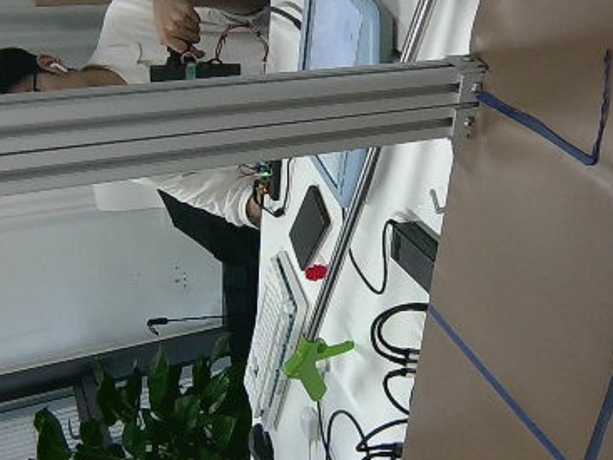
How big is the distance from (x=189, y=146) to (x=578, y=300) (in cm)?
31.0

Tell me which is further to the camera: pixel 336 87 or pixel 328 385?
pixel 328 385

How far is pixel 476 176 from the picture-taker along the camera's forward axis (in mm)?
667

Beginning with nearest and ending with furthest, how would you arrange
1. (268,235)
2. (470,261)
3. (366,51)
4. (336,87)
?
(336,87) < (470,261) < (366,51) < (268,235)

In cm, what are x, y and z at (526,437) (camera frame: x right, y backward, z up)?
(19.1, -66.8, -18.0)

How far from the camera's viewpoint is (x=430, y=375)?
810mm

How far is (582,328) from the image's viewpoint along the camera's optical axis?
577mm

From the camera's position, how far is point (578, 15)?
52.2 centimetres

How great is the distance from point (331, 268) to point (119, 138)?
0.52m

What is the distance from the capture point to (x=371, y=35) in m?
0.89

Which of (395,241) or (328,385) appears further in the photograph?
(328,385)

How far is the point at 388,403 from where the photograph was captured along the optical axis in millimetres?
1090

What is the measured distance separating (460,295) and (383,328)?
0.31 metres

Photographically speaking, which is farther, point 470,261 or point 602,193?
point 470,261

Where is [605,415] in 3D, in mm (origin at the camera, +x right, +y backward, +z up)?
(223, -570, -138)

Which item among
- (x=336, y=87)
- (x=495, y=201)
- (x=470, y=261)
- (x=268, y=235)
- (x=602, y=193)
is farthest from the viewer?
(x=268, y=235)

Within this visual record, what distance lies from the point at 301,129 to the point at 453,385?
1.088 ft

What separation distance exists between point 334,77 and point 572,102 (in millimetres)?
176

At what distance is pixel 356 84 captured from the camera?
1.923 feet

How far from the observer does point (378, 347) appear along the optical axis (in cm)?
91.6

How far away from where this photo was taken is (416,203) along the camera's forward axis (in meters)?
0.91

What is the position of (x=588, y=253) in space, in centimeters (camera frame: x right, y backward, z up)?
(20.6, -55.5, -1.7)

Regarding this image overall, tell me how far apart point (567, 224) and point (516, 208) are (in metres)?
0.06
